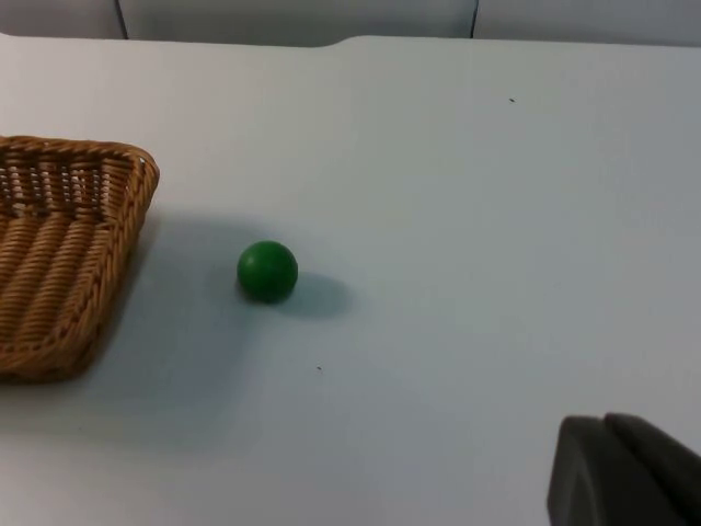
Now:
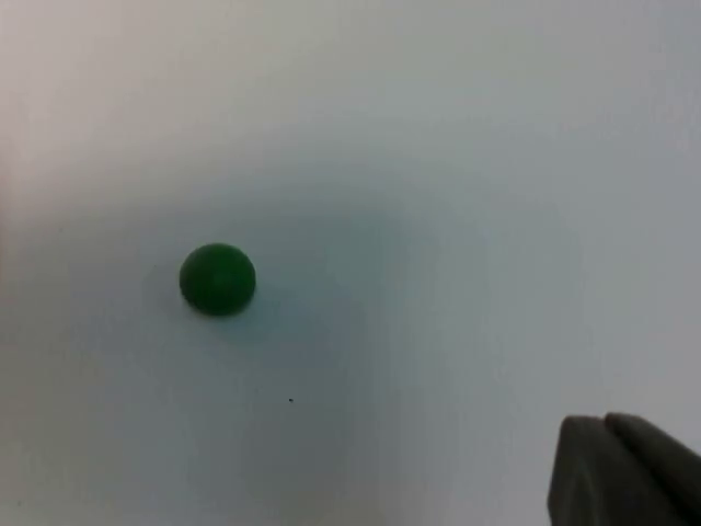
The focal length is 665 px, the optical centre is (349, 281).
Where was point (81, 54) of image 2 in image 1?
[165, 115]
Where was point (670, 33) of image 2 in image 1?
[631, 138]
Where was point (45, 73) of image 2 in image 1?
[134, 125]
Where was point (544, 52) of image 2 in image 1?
[532, 142]
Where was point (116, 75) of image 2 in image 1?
[192, 130]
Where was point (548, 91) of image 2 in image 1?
[535, 166]
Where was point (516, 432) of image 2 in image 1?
[511, 388]
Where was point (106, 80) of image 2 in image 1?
[184, 133]
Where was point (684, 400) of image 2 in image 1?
[649, 374]
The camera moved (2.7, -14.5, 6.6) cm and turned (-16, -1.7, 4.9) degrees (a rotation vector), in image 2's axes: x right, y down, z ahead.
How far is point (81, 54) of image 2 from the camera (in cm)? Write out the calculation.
In image 1: (165, 115)
Lens distortion: small
With the camera's turn undone = (165, 115) rotated by (16, 1.7, -4.9) degrees = (143, -82)
Shift in y = -82 - 54 = -136 px
Pixels from centre = -82 - 281 = -363 px
Depth = (focal length * move down - pixels from centre * move ahead) / shift = (665 * (-14.5) - (-363) * 6.6) / (-136) = (-9642.5 - (-2395.8)) / (-136) = -7246.7 / (-136) = 53.3 cm
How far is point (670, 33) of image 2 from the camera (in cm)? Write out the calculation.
In image 1: (631, 138)
Lens distortion: small
With the camera's turn undone = (631, 138) rotated by (16, 1.7, -4.9) degrees = (665, -107)
Shift in y = -107 - 33 = -140 px
Pixels from centre = -107 - 281 = -388 px
Depth = (focal length * move down - pixels from centre * move ahead) / shift = (665 * (-14.5) - (-388) * 6.6) / (-140) = (-9642.5 - (-2560.8)) / (-140) = -7081.7 / (-140) = 50.6 cm
